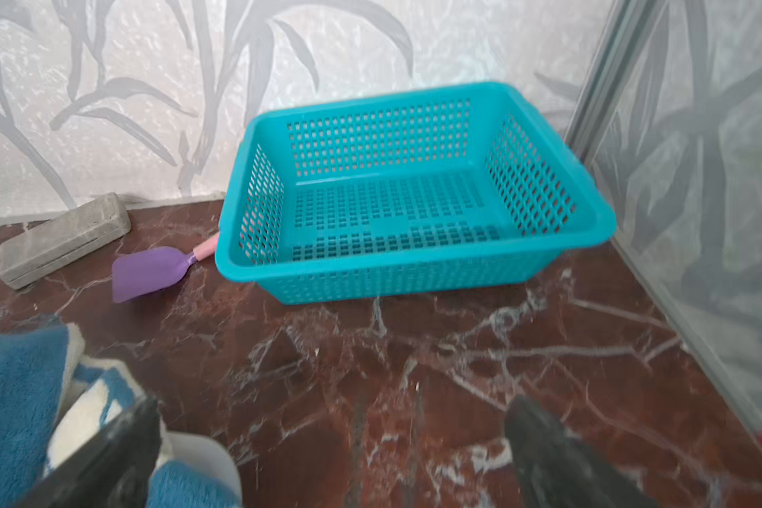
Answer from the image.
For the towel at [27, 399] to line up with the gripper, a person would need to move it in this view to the right.
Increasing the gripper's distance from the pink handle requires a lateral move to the right.
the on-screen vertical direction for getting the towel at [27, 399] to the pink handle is up
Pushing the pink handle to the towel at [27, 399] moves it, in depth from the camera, closer
